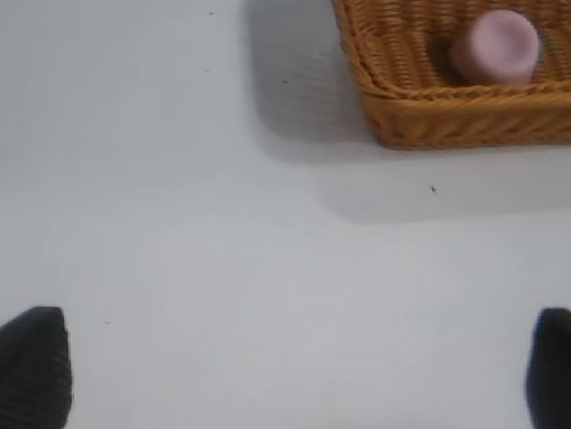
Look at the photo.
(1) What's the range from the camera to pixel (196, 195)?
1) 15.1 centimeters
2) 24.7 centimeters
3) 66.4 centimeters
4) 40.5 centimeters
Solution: 4
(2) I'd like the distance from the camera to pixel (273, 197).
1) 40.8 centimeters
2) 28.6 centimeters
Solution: 1
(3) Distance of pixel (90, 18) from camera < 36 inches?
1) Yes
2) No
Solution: 1
